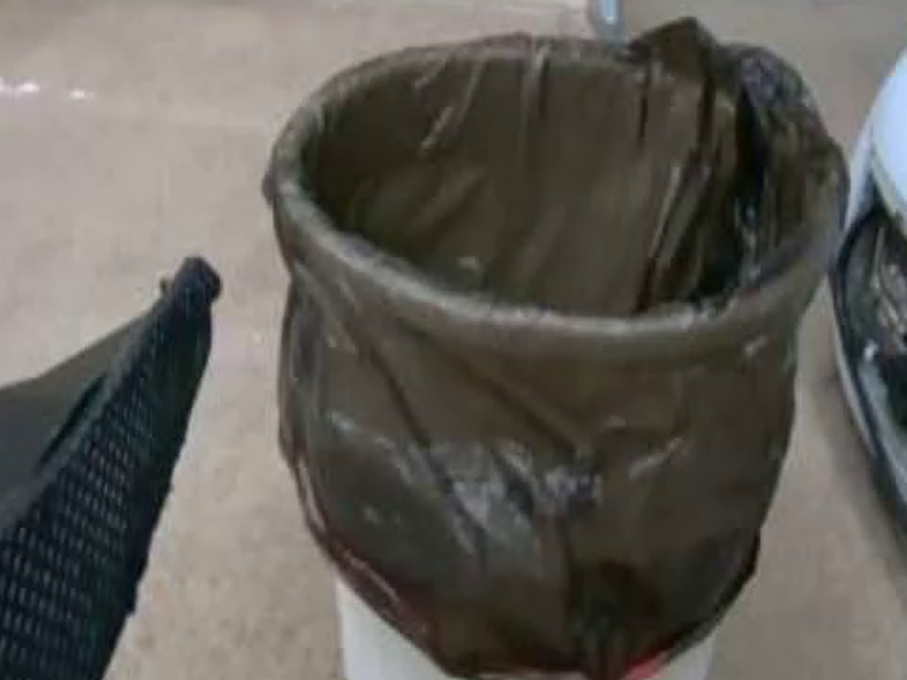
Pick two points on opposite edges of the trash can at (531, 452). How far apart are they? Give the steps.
Real size ~ 21.5 cm
Edges: (291, 466), (786, 439)
Size in pixels = sqrt((786 - 291)**2 + (466 - 439)**2) = 496 px
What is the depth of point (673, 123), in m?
0.506
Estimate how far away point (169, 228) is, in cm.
89.9
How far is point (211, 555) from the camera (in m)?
0.593
